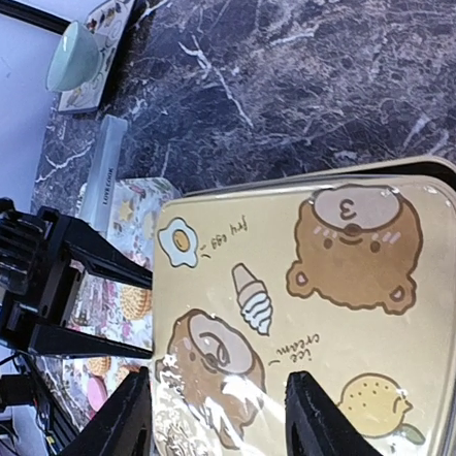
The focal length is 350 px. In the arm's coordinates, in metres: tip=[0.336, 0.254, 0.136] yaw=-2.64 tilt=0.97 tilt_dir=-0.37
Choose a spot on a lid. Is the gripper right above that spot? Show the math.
Lid: at (333, 278)
Going straight down, the gripper lands at: (322, 354)
Offset right in the picture ≈ 0.007 m
Offset up in the picture ≈ 0.033 m
Picture right, in the arm's axes = (cos(yaw), sin(yaw)) = (cos(-2.64), sin(-2.64)) = (-0.877, -0.481)
Picture up, in the arm's axes = (-sin(yaw), cos(yaw)) = (0.481, -0.877)
Move = offset right × picture right + offset up × picture up = 0.007 × (-0.877, -0.481) + 0.033 × (0.481, -0.877) = (0.010, -0.032) m
New position = tip + move = (0.336, 0.254) + (0.010, -0.032) = (0.346, 0.222) m
Length of the move = √(0.010² + (-0.032)²) = 0.034 m
Lined up (within 0.02 m)? 0.034 ≥ 0.02, so no
